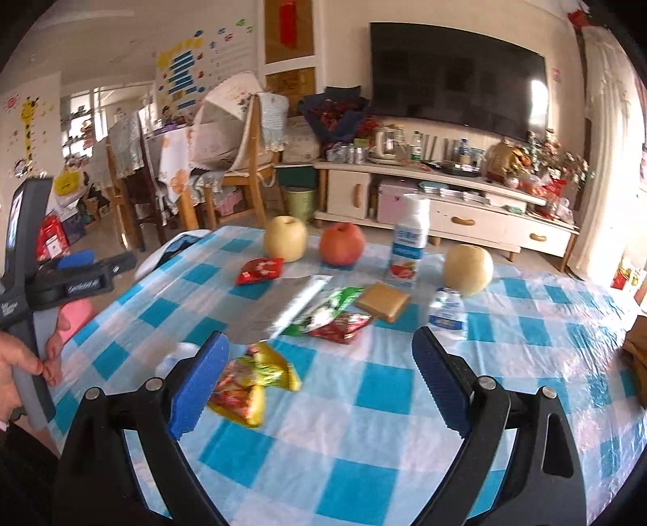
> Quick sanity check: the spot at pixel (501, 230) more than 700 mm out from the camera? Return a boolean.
True
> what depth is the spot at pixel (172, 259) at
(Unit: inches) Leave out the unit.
17.4
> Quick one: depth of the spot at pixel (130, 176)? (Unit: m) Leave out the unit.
1.156
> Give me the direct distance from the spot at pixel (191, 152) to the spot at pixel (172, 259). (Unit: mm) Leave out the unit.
1106
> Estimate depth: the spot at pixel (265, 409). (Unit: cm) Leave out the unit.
20.4
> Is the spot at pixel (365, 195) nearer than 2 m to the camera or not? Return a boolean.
True
